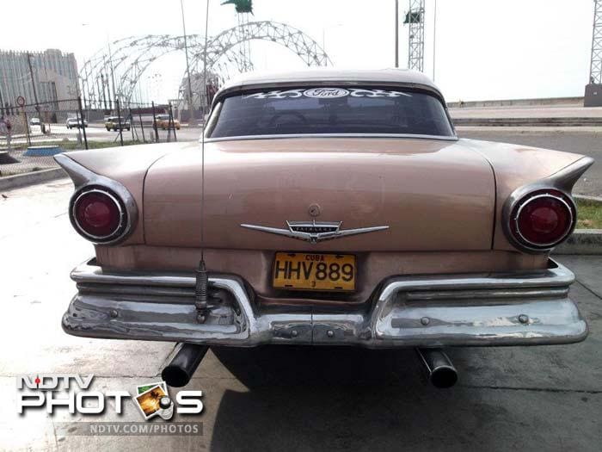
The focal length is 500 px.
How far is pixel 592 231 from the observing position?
5.06m

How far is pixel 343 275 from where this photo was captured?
2.16m

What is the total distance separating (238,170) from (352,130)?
44.2 inches

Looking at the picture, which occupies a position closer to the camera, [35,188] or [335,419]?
[335,419]

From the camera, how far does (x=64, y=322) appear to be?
2283 millimetres

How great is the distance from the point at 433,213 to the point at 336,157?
19.4 inches

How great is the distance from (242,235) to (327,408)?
3.44 ft

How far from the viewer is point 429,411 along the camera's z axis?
2504 millimetres

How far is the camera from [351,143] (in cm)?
263

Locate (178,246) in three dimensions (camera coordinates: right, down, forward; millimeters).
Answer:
(-550, 93, 2227)

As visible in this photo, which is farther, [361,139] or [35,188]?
[35,188]

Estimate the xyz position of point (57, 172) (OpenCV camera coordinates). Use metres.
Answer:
(-5.52, -1.21, 11.23)

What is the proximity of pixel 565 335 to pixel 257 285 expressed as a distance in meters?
1.34

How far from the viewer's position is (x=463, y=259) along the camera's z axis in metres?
2.19

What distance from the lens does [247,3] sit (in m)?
30.9

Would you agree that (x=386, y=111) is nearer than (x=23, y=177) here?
Yes

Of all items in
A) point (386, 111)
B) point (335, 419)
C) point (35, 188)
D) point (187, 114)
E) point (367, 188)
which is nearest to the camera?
point (367, 188)

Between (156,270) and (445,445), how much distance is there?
60.1 inches

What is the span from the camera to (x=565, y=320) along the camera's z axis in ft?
7.01

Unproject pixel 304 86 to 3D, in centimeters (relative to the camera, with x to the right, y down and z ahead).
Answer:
(2, -95, 340)

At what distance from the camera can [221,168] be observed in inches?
86.4

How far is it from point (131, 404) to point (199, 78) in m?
61.8

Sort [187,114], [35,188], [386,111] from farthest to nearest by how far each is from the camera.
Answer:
[187,114] > [35,188] > [386,111]
